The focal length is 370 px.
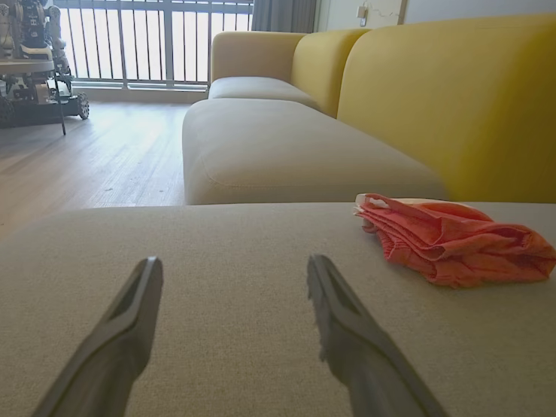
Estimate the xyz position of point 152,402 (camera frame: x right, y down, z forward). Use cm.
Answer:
(-8.3, 13.0, 22.8)

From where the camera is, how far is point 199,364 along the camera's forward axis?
0.258m

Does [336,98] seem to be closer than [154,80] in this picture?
Yes

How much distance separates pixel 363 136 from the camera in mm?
1158

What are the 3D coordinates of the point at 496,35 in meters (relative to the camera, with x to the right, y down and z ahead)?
(0.465, -0.368, 0.857)

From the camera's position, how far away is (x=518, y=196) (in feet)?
2.756

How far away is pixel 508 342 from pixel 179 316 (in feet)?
0.891

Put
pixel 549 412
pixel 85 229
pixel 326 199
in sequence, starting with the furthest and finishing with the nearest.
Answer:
pixel 326 199, pixel 85 229, pixel 549 412

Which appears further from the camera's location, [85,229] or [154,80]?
[154,80]

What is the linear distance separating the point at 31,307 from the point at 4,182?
1647 millimetres

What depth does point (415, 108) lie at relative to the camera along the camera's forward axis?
1.124 m

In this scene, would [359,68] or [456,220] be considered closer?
[456,220]

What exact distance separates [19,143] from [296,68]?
195.8 centimetres

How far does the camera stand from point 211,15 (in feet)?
12.625

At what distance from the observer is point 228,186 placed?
75.2 centimetres

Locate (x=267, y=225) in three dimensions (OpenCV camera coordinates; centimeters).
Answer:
(-1.4, 2.2, 47.1)

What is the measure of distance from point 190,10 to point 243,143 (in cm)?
350.4

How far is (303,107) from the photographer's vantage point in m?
1.616

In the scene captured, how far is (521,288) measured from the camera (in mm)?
380

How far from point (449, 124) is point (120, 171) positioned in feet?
4.822

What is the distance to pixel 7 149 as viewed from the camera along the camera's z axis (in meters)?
2.023

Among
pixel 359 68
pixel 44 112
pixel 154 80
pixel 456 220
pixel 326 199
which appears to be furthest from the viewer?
pixel 154 80

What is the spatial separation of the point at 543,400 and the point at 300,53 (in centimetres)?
271.8
